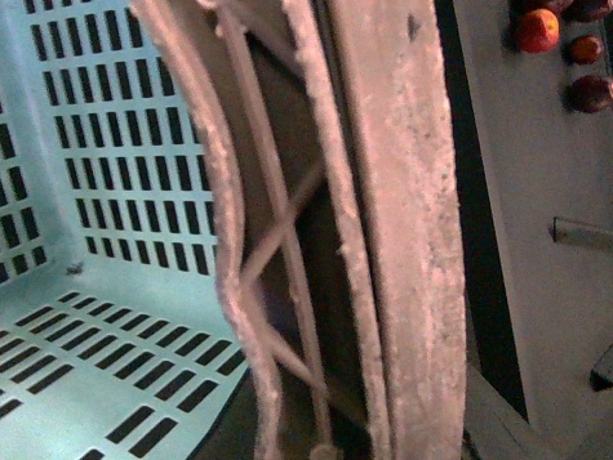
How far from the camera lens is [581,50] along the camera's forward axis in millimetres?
1010

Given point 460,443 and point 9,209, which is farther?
point 9,209

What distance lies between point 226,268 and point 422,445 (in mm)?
37

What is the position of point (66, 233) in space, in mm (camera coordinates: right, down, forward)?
(-164, 3, 348)

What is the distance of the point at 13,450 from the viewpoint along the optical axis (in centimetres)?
23.3

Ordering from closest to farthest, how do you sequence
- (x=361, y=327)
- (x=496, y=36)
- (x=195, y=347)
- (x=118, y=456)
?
1. (x=361, y=327)
2. (x=118, y=456)
3. (x=195, y=347)
4. (x=496, y=36)

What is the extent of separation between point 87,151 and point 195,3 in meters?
0.27

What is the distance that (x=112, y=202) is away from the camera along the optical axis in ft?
1.07

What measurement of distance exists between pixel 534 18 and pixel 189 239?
820 millimetres

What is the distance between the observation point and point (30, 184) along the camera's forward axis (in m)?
0.33

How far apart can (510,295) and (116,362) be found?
0.61 meters

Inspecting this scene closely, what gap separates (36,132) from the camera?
325 mm

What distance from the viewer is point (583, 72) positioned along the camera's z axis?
1084 millimetres

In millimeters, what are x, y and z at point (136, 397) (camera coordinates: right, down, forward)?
(-85, 84, 258)

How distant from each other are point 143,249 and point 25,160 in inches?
3.74

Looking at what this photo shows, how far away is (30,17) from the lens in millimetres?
297

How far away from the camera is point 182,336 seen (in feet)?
0.97

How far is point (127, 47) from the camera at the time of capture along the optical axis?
27.6 centimetres

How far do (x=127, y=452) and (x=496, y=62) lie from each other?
0.85m

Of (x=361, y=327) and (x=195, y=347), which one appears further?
(x=195, y=347)

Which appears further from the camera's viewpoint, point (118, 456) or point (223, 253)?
point (118, 456)

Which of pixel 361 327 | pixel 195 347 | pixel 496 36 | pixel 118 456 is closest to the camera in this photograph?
pixel 361 327

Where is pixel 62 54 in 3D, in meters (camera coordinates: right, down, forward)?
(-0.145, -0.104, 0.298)
